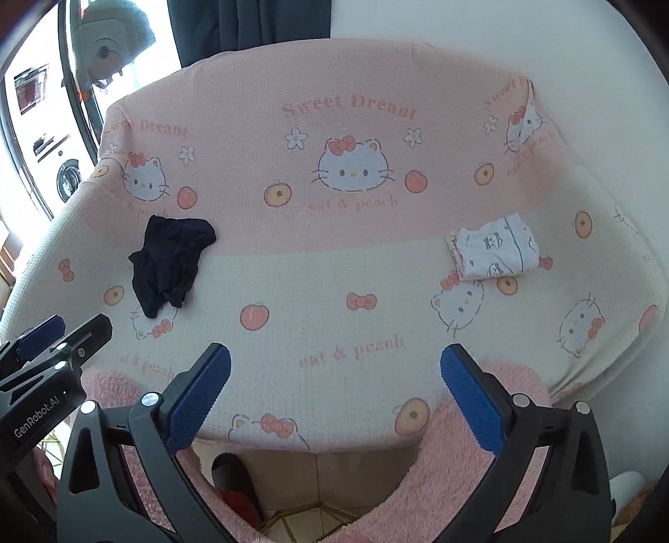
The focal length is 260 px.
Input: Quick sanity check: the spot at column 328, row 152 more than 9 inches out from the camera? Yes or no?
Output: Yes
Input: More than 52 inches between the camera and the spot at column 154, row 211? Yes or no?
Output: No
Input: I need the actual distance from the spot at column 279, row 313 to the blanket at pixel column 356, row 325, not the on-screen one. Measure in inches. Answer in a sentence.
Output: They're about 5.4 inches apart.
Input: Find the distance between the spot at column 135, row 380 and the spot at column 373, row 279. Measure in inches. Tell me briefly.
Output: Around 20.2 inches, point to point.
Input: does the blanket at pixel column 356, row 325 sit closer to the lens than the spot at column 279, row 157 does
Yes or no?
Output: Yes
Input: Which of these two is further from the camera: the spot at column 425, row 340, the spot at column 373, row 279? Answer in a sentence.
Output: The spot at column 373, row 279 is farther.
